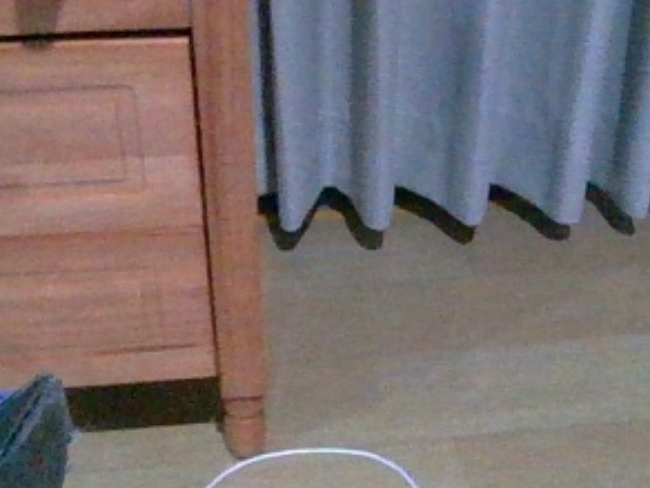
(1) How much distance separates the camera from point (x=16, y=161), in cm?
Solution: Depth: 62 cm.
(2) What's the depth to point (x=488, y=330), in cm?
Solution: Approximately 102 cm.
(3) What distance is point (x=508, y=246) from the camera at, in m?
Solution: It's about 1.15 m away.
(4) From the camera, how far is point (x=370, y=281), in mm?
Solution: It's roughly 1102 mm from the lens.
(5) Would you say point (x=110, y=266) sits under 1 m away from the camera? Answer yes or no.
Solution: yes
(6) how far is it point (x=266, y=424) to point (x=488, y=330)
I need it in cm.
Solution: 29 cm
